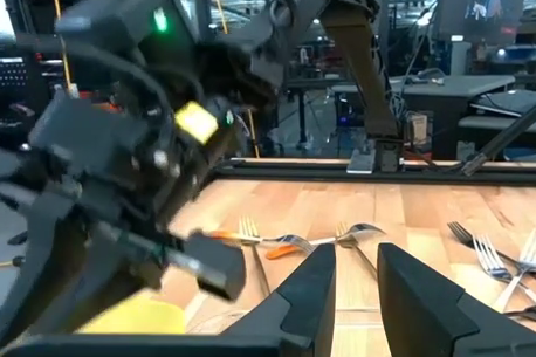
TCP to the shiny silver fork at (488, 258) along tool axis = 31.1 centimetres.
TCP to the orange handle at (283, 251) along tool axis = 34.3 centimetres.
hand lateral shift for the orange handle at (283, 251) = 5.8 centimetres to the left.
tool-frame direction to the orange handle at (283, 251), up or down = Down.
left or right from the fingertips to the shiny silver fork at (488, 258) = Right.
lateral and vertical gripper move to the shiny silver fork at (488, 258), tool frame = 19.6 centimetres to the right and 17.8 centimetres down.
